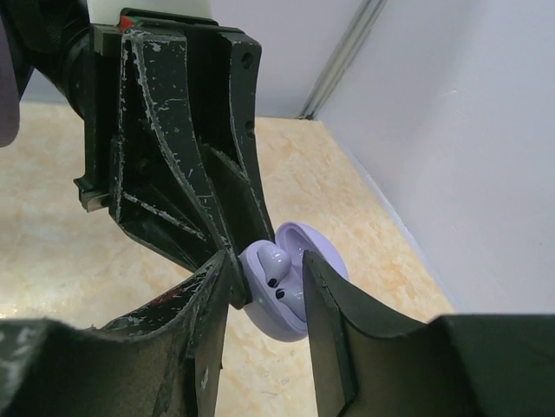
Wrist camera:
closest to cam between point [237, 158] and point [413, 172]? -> Point [237, 158]
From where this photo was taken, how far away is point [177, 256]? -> 0.170 m
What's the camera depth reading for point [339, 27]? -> 0.743 m
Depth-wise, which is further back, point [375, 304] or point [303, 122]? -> Point [303, 122]
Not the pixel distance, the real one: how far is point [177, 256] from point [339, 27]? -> 0.738 m
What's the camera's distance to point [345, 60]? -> 0.794 m
